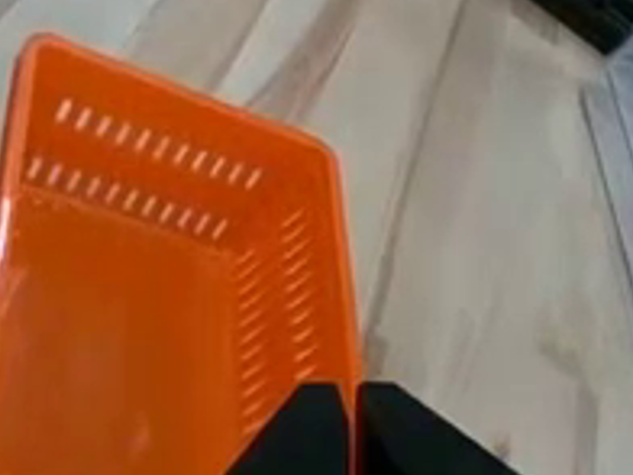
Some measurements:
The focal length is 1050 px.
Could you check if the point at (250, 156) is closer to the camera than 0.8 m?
yes
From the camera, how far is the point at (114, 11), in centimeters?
I'd say 46 cm.
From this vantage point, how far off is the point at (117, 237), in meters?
Estimated at 0.37 m.
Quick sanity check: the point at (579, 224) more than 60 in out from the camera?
no
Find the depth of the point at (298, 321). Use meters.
The depth is 0.35 m.
